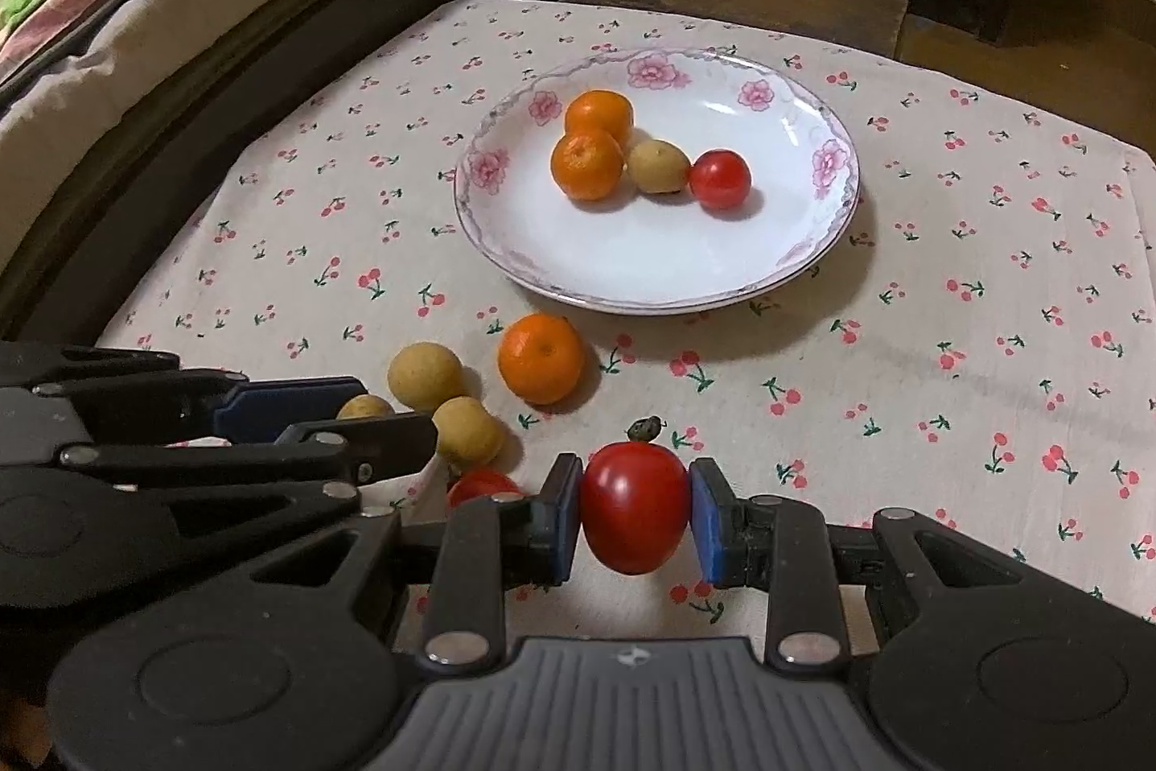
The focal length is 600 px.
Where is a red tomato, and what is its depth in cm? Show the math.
Position in the image: (634, 517)
Endpoints: (635, 441), (635, 573)
Apparent span = 573 - 441 = 132 px
True span ~ 3.1 cm
Depth = focal length * true span / apparent span = 600 * 3.1 / 132 = 14.1 cm
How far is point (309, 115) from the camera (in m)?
0.361
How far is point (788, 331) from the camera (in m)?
0.243
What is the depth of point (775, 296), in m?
0.252
